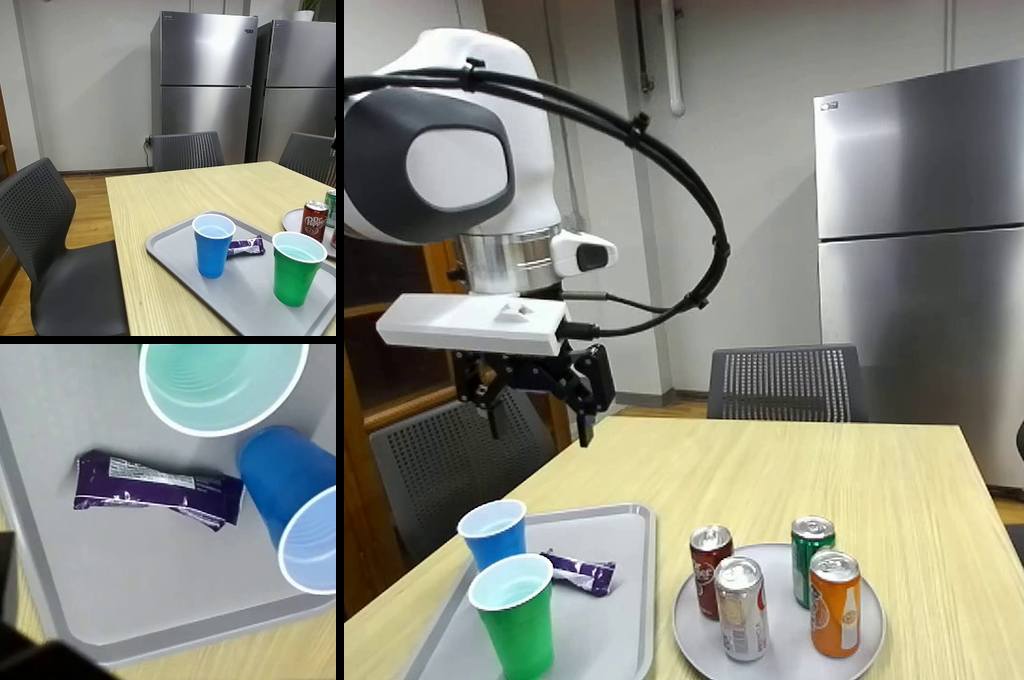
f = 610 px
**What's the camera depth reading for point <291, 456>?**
About 0.468m.

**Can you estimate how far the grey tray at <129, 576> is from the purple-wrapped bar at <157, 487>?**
About 0.115m.

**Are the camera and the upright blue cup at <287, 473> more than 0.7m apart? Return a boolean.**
False

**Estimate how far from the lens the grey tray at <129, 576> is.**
About 0.558m.

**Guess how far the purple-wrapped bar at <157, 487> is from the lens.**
About 0.477m.

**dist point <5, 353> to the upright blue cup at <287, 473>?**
About 0.217m.

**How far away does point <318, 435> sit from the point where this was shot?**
About 0.526m.

